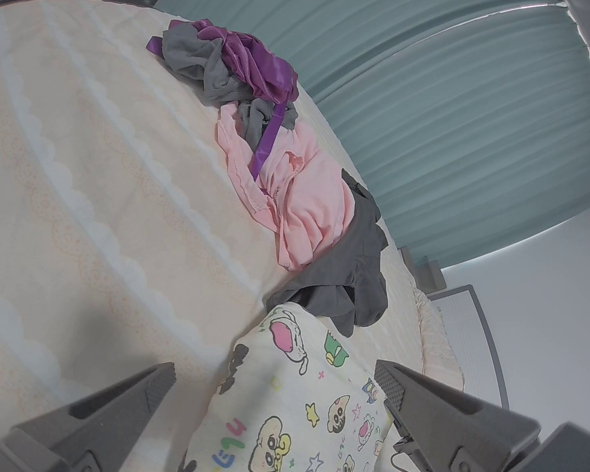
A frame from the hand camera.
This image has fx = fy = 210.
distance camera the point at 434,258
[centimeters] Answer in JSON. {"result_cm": 177.6}
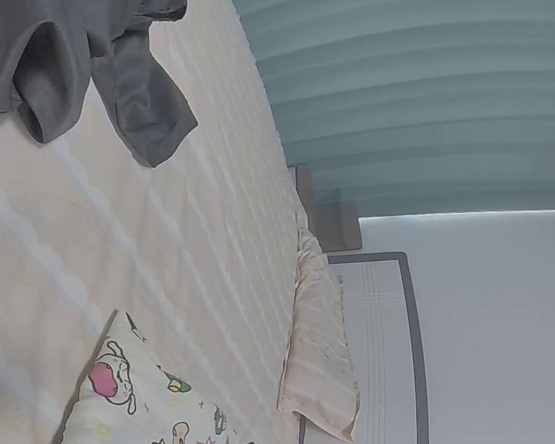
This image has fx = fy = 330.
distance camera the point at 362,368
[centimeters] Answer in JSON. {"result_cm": 124.0}
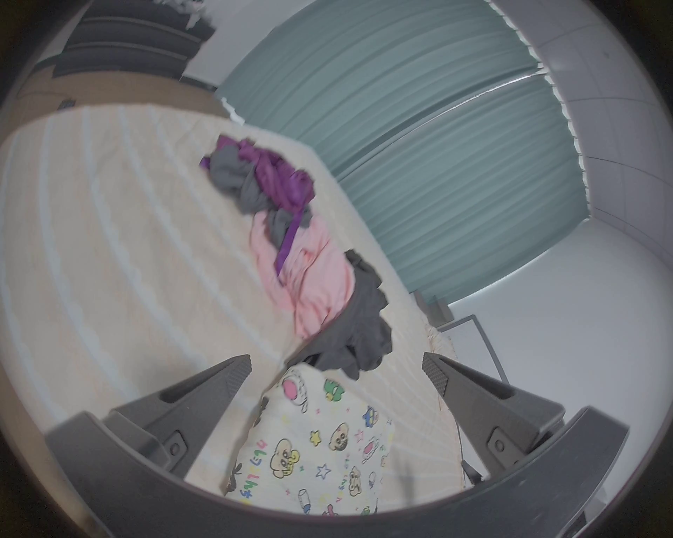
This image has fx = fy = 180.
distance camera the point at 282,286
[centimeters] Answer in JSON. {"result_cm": 31.1}
